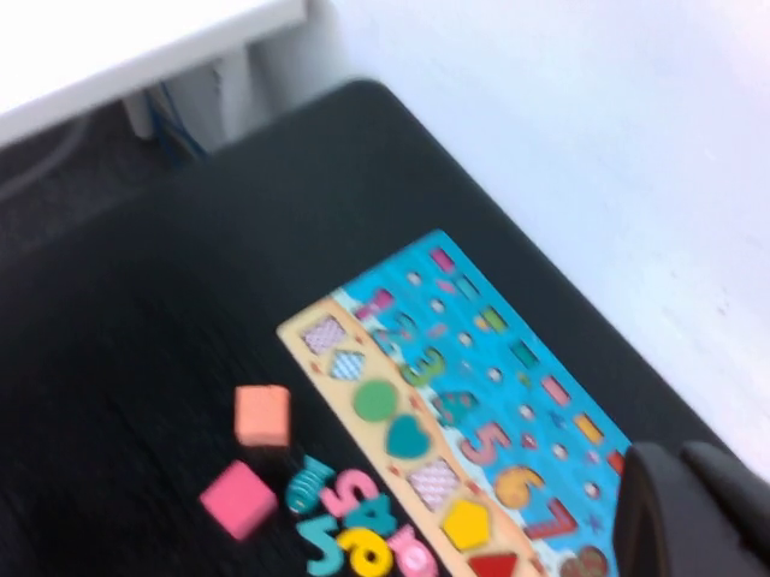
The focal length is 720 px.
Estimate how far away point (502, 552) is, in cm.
54.0
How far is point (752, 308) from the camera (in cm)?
51.4
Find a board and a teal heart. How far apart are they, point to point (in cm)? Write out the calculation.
Board: pixel (498, 453), depth ≈ 57.2 cm
Teal heart: pixel (407, 441), depth ≈ 57.1 cm
Offset in the image plane ≈ 7.2 cm
Depth offset = 57.2 - 57.1 = 0.1 cm
Distance = √(offset in the image plane² + depth offset²) = √(7.2² + 0.1²) = 7.2 cm
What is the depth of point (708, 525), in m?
0.086
